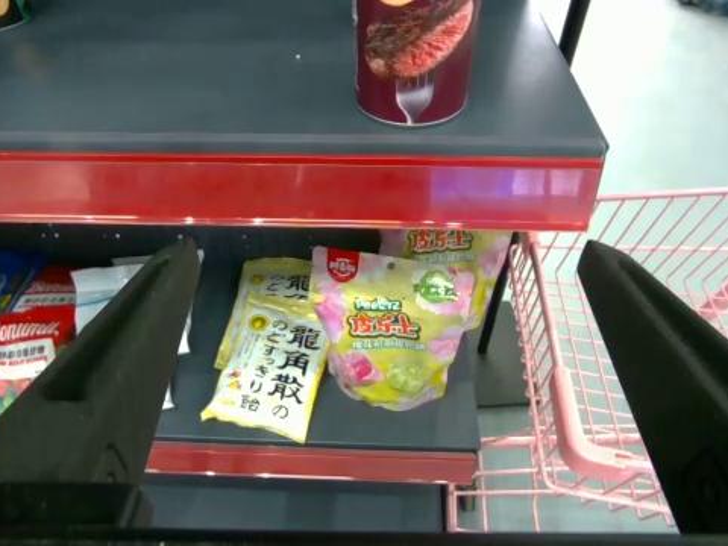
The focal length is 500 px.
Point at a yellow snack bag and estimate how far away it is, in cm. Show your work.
Position in the image: (392, 302)
Edges: (320, 322), (459, 343)
Apparent size = √((459 - 320)² + (343 - 322)²) = 141 px
Actual size ≈ 15.4 cm
Distance from the camera = focal length × actual size / apparent size = 500 × 15.4 / 141 = 54.6 cm
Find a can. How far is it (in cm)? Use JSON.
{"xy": [416, 32], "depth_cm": 24.1}
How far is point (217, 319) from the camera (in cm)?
70.9
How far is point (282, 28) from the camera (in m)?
0.387
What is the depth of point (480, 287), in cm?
63.7
